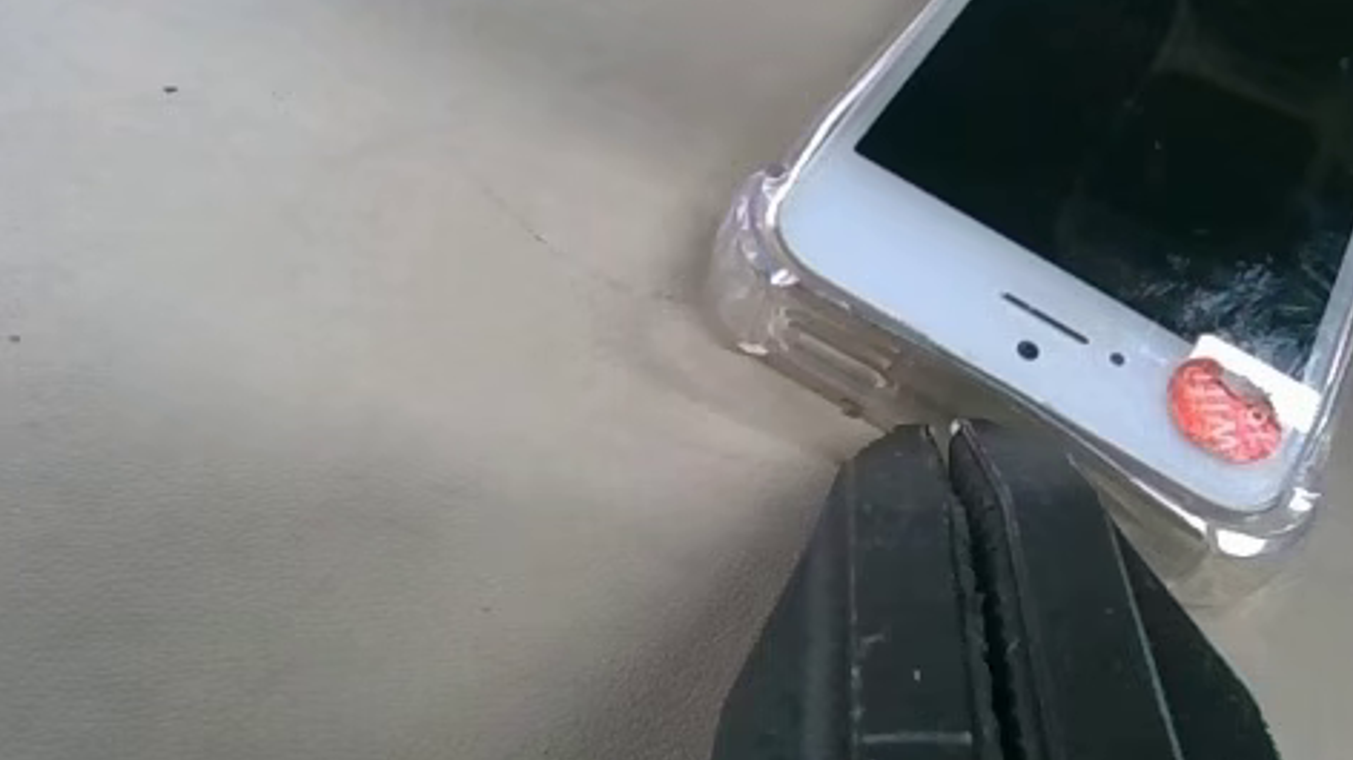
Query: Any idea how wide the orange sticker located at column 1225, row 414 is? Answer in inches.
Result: Around 0.5 inches.
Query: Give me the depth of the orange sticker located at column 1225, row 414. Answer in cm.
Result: Around 10.8 centimeters.
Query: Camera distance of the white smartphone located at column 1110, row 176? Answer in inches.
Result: Around 4.8 inches.
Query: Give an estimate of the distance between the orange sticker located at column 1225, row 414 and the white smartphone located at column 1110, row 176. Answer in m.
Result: Around 0.030 meters.
